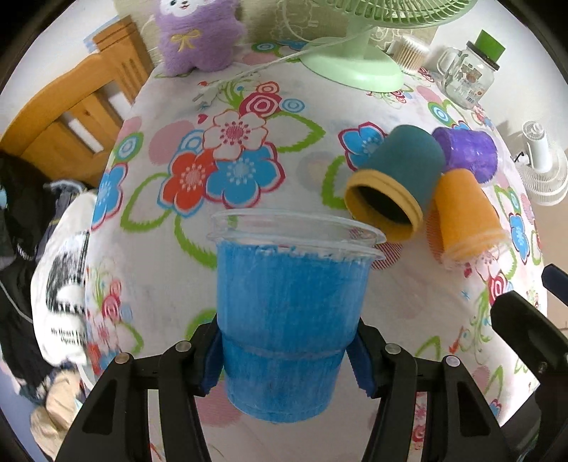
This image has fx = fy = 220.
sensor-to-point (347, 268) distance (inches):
2.9
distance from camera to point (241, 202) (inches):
7.2
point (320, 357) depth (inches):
2.9
